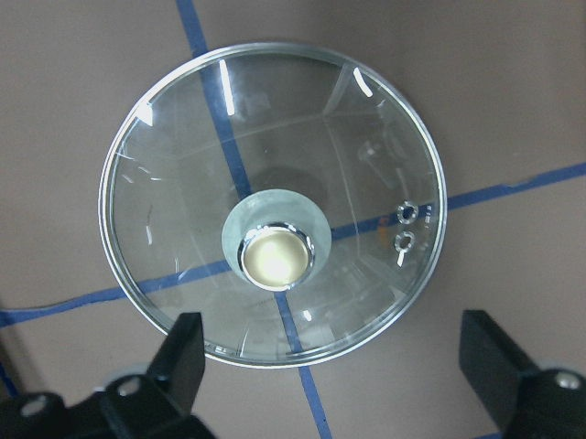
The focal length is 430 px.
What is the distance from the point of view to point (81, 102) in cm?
24.2

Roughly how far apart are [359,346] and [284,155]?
144 mm

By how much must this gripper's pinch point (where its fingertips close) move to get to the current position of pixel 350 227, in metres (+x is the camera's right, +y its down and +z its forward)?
(0.020, -0.033, 0.116)

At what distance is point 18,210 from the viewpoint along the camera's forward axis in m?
0.262

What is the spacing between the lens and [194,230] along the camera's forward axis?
272mm

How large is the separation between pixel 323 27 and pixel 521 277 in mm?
209

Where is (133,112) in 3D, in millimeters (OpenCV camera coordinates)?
(-95, -61, 244)

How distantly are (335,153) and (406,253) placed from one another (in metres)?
0.083

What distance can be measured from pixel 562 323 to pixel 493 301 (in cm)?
5.7

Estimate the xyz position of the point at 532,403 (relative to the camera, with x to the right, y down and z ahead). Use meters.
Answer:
(0.051, 0.041, 0.093)

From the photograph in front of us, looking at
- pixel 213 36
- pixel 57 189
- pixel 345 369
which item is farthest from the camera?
pixel 345 369

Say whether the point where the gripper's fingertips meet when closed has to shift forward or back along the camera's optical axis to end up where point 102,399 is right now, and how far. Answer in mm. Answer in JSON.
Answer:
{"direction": "back", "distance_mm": 64}

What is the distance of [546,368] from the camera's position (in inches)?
12.60

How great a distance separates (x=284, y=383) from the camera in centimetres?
31.3

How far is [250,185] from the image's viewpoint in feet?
0.865

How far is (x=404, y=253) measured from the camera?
0.927ft

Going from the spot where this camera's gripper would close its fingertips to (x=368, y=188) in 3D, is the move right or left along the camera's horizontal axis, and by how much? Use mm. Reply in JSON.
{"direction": "right", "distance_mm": 31}

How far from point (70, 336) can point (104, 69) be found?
180mm

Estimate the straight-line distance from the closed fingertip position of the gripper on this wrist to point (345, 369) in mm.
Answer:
169

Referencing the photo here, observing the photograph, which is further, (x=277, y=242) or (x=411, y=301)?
(x=411, y=301)

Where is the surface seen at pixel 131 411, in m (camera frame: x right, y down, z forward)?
(-0.036, 0.041, 0.090)

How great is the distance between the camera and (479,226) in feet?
0.914

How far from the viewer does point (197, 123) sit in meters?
0.249

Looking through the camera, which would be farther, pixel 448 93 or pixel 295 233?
pixel 448 93

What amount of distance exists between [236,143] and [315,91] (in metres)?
0.055

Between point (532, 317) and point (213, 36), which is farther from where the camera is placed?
point (532, 317)

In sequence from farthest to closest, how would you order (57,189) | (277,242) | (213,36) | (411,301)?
(411,301), (57,189), (213,36), (277,242)
